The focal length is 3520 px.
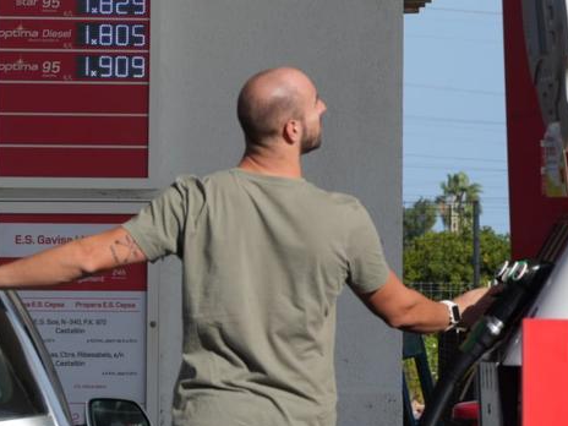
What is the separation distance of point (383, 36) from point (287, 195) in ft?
36.2

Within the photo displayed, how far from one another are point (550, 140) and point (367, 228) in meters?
2.89

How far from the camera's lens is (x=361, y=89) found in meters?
19.8

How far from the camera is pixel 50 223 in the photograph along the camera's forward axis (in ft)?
64.1

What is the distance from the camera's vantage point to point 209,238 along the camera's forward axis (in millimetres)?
8765

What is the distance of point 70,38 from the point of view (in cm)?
1971

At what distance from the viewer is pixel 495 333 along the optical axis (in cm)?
1131

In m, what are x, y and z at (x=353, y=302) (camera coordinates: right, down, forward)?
(0.39, 0.50, 19.65)

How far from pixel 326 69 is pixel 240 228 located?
36.4 ft

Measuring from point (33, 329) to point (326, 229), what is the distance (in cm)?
140

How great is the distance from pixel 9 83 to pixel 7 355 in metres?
10.6

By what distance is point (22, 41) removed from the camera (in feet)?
64.3

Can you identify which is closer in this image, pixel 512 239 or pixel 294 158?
pixel 294 158

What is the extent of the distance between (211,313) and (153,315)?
1084 cm

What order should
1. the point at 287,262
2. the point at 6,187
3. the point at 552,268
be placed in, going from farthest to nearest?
the point at 6,187, the point at 552,268, the point at 287,262

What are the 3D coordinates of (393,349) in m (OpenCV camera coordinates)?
(0.61, 0.76, 19.63)

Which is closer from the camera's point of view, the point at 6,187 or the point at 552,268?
the point at 552,268

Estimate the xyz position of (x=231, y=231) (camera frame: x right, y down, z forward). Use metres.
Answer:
(-0.13, 0.05, 8.74)

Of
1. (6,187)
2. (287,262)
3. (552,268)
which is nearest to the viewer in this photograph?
(287,262)

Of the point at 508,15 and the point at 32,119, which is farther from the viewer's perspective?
the point at 32,119

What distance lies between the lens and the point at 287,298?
8728 millimetres

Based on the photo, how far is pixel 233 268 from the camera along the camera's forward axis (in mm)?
8703

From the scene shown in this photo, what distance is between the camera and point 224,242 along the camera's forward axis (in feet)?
28.6
